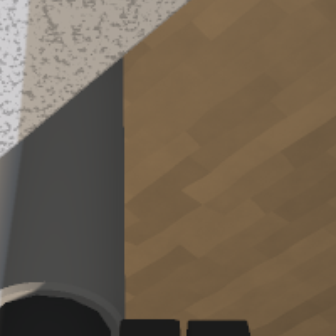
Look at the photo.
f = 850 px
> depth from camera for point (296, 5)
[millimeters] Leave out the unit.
1269
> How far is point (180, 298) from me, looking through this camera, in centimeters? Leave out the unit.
176.2
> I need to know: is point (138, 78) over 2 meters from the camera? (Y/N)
N
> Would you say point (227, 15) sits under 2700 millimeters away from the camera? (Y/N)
Y
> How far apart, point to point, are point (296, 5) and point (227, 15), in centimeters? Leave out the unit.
10.2
